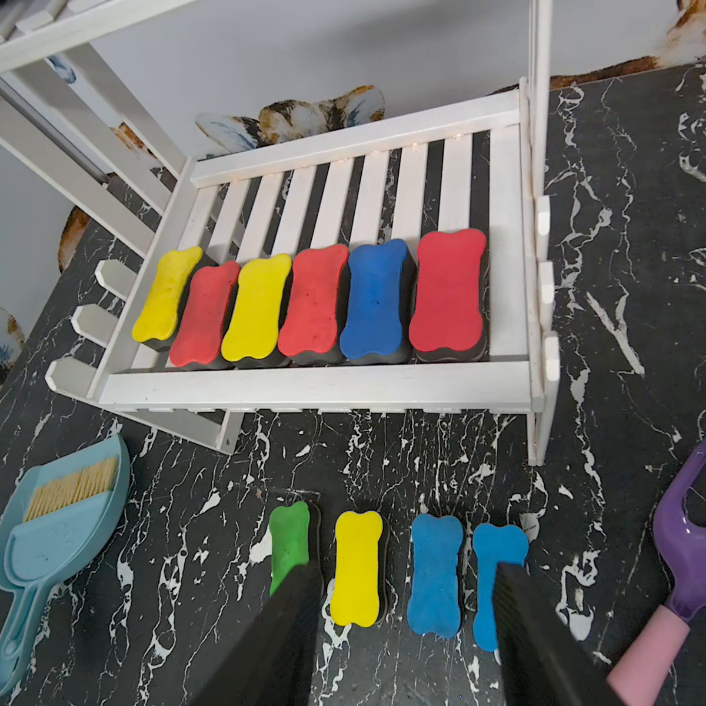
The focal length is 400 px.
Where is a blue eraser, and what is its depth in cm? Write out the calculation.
Pixel: (438, 533)
Edge pixels: (413, 575), (457, 576)
Size in the image = √((457 - 413)² + (576 - 575)²) = 44 px
True size ≈ 3.1 cm
Distance = focal length × true size / size in the image = 400 × 3.1 / 44 = 28.2 cm
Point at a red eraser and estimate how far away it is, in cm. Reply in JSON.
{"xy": [195, 349], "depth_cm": 24.5}
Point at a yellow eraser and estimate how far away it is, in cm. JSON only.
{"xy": [355, 601], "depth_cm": 28.5}
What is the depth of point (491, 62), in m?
0.48
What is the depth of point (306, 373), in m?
0.23
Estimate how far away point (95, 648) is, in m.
0.35
